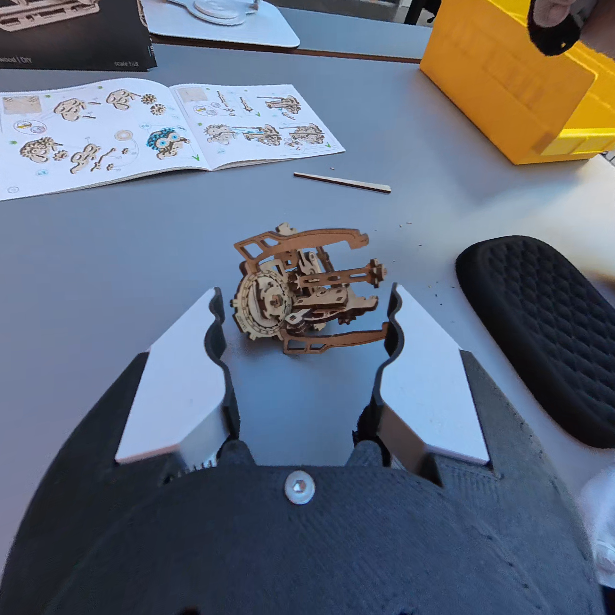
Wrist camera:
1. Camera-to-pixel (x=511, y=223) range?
About 295 mm.
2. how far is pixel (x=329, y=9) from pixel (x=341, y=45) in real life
About 3779 mm.
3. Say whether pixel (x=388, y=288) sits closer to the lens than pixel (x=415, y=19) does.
Yes.
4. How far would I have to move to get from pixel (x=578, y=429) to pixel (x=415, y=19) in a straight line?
About 2746 mm.
